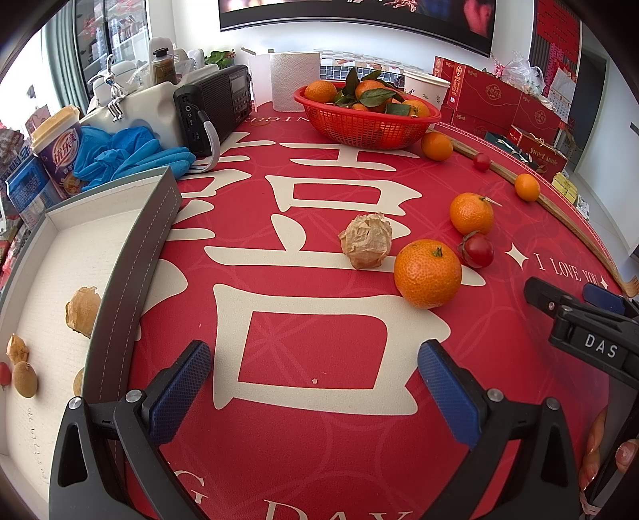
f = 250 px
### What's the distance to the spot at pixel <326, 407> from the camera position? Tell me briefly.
The spot at pixel <326, 407> sits about 9.7 centimetres away.

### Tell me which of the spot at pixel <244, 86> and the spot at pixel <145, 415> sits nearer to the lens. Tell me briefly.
The spot at pixel <145, 415> is in front.

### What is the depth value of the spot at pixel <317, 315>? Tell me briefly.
Roughly 12.4 centimetres.

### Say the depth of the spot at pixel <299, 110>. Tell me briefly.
About 30.9 centimetres.

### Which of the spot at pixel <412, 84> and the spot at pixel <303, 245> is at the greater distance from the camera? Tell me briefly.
It's the spot at pixel <412, 84>.

